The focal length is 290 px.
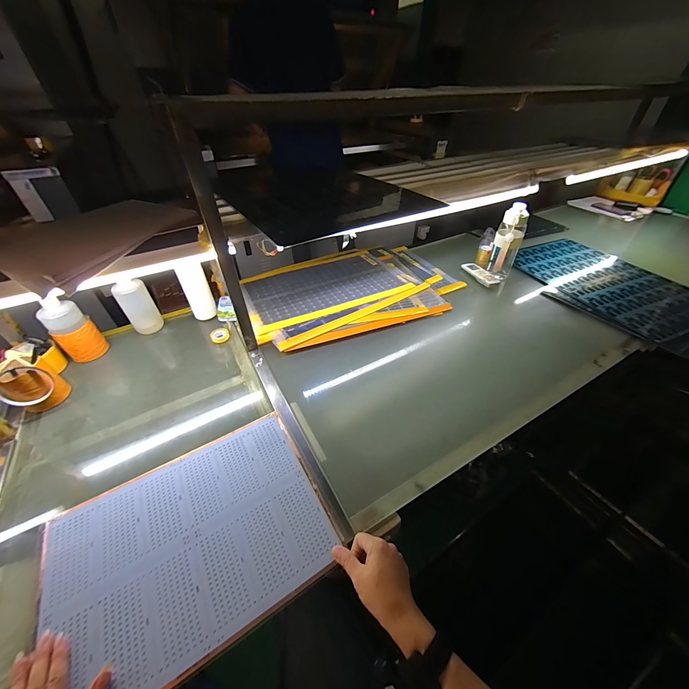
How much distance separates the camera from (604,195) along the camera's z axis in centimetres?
161.5

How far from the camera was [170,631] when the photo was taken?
1.222ft

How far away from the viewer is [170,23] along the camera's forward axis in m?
1.406

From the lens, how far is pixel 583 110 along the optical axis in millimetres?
1450

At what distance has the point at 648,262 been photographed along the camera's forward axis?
1.643 meters

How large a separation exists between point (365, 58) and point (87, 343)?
1.976 meters

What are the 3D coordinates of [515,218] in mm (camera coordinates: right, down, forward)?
(515, -379, 883)

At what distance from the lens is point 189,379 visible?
679 millimetres

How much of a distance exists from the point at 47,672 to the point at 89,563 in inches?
4.18

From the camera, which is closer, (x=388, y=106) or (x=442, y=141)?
(x=388, y=106)

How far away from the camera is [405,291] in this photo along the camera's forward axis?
0.949 m

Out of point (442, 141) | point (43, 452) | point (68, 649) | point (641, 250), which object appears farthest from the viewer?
point (442, 141)

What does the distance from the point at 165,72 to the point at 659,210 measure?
8.572ft

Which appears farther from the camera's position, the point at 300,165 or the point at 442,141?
the point at 442,141

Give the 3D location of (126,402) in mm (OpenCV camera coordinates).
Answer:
(-467, 125, 628)

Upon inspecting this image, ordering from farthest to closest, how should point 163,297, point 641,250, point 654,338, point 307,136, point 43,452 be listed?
point 641,250, point 307,136, point 163,297, point 654,338, point 43,452

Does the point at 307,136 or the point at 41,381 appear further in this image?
the point at 307,136

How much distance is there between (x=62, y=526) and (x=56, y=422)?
9.23 inches

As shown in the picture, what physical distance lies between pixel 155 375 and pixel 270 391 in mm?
285

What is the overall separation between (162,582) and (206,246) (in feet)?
1.858

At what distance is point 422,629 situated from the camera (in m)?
0.339

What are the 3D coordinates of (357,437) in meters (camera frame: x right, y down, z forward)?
(0.026, 0.187, 0.591)

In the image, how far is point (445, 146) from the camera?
6.460ft
